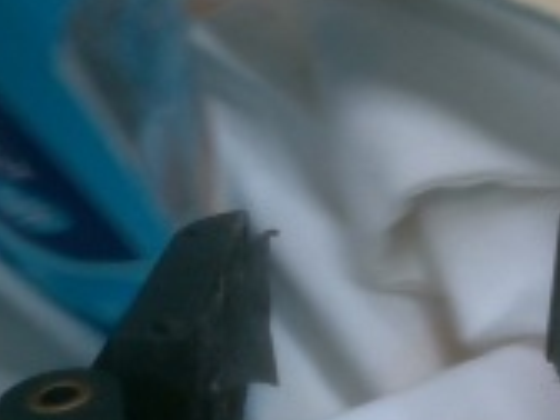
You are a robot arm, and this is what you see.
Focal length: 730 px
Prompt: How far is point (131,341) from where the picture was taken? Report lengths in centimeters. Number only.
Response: 7.0

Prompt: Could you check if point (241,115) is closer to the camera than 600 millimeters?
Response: Yes

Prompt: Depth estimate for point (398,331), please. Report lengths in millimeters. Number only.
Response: 232

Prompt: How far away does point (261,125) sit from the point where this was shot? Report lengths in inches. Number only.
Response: 10.8

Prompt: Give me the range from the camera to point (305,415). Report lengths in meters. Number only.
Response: 0.222

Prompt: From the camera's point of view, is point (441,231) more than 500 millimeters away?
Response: No

